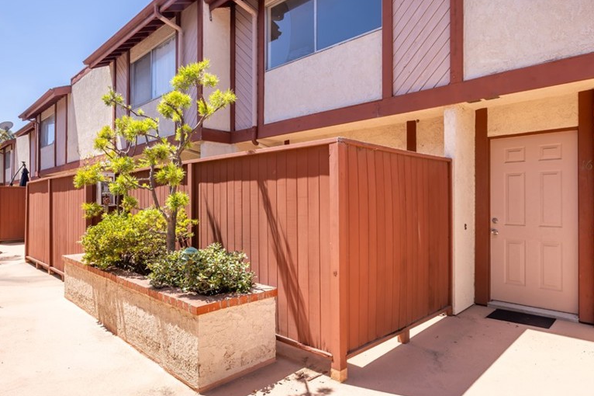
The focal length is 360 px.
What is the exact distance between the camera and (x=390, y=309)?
158 inches

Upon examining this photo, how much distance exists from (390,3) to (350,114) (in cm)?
182

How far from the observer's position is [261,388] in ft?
10.7

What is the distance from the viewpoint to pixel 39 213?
9414 mm

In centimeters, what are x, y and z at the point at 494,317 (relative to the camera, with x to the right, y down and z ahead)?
(277, 168, 512)

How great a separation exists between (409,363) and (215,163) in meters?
3.34

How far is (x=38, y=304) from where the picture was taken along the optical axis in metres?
6.09

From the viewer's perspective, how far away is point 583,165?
485cm

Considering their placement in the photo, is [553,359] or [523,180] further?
[523,180]

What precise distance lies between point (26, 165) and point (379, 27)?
21.8 m

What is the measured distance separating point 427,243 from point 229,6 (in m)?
6.92

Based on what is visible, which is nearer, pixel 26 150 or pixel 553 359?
pixel 553 359

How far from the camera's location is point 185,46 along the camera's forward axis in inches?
337

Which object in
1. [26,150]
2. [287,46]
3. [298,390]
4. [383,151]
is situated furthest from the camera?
[26,150]

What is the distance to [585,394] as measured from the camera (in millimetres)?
3127

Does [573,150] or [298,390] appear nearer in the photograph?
[298,390]

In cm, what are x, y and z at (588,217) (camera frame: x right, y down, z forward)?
(384, 25, 480)

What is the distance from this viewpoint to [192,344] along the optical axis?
3.27 metres

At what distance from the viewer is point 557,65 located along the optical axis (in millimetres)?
4327

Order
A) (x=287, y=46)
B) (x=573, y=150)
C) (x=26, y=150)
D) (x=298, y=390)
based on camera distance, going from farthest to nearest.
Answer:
1. (x=26, y=150)
2. (x=287, y=46)
3. (x=573, y=150)
4. (x=298, y=390)

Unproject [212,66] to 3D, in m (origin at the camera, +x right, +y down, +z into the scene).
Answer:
(-1.88, -2.91, 7.99)

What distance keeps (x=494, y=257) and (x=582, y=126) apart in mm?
2184

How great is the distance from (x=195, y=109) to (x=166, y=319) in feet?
18.6
